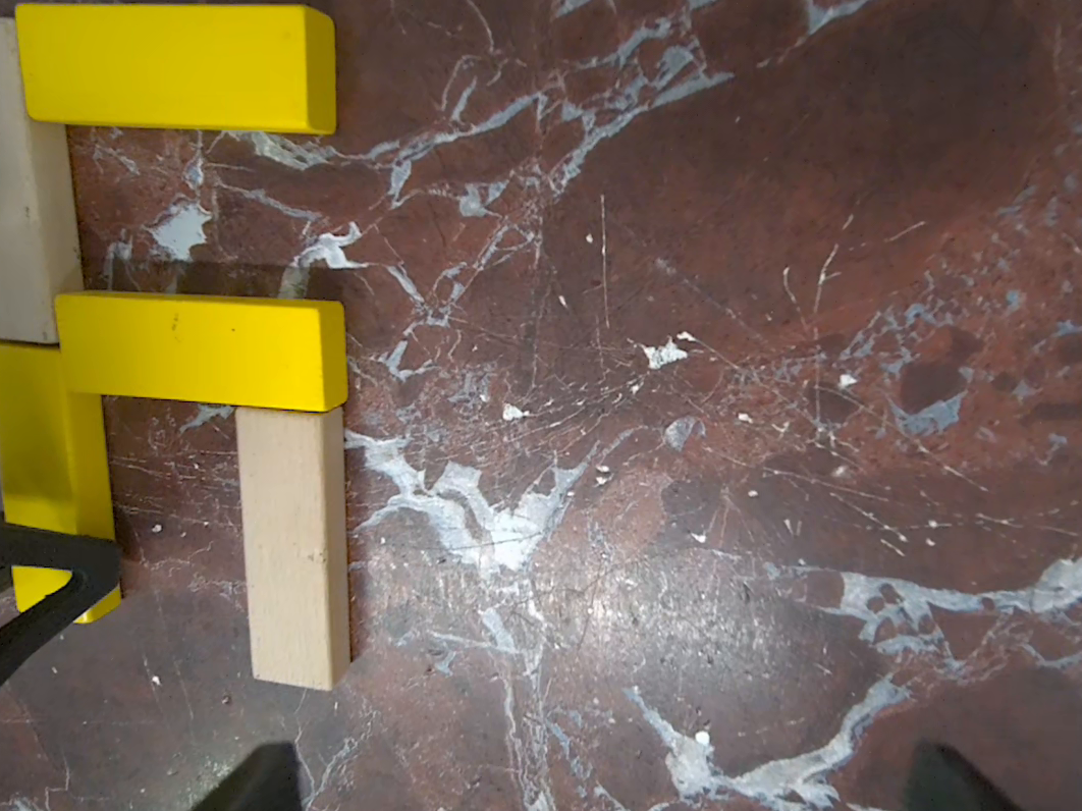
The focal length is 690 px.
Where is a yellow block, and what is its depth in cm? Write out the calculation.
Location: (121, 64)
Endpoints: (21, 68), (334, 69)
Apparent size = sqrt((334 - 21)**2 + (69 - 68)**2) = 313 px
Real size ~ 9.4 cm
Distance = focal length * real size / apparent size = 690 * 9.4 / 313 = 20.7 cm
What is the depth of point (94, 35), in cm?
19.5
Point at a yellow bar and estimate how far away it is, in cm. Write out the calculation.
Location: (196, 348)
Endpoints: (61, 343), (344, 358)
Apparent size = sqrt((344 - 61)**2 + (358 - 343)**2) = 283 px
Real size ~ 9.3 cm
Distance = focal length * real size / apparent size = 690 * 9.3 / 283 = 22.7 cm
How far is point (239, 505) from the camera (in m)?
0.237
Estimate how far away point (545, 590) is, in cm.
22.5
